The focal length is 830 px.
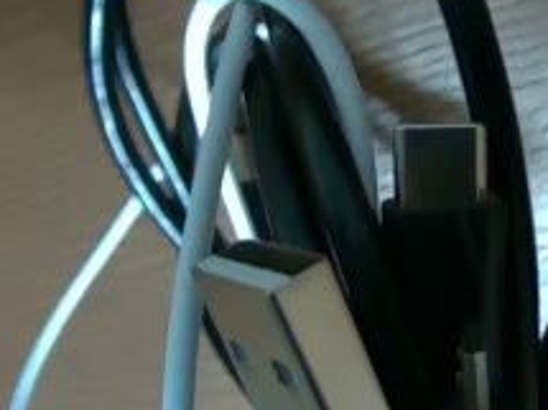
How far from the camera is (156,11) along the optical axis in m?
0.210

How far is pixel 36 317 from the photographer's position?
27.9 centimetres

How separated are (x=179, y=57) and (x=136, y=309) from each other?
0.284ft

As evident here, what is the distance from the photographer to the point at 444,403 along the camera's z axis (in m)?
0.084

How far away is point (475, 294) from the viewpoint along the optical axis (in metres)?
0.085

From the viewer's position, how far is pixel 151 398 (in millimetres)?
281

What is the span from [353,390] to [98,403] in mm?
236

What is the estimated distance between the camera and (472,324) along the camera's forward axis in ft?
0.276

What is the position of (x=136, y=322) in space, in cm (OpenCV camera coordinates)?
(-4.0, 3.6, 26.6)

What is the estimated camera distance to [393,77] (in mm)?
196

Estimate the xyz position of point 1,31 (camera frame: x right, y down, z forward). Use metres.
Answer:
(-0.068, -0.044, 0.229)

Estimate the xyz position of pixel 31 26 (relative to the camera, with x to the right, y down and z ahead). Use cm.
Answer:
(-5.9, -4.5, 22.5)

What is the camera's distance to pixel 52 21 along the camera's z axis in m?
0.222

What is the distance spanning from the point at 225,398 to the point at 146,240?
6.0 cm

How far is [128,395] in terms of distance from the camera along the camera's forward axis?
0.284 metres
